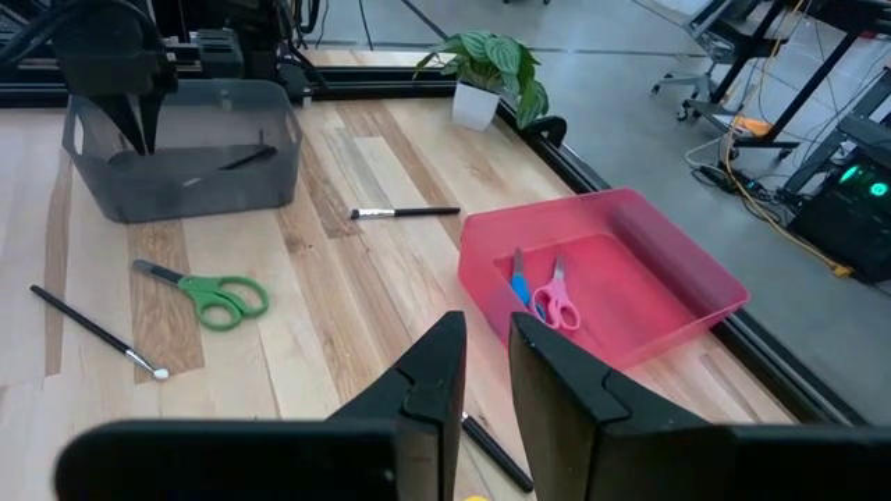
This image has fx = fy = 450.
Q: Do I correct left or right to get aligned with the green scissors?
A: Left
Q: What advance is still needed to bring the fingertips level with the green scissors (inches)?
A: 10.3 in
